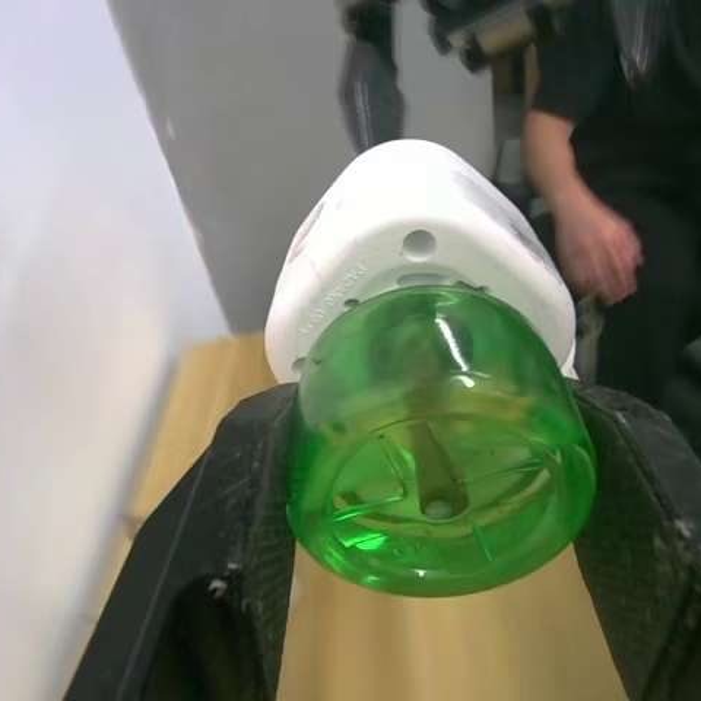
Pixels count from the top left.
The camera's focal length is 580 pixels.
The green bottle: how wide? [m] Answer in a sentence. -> For the green bottle, the width is 0.04 m.
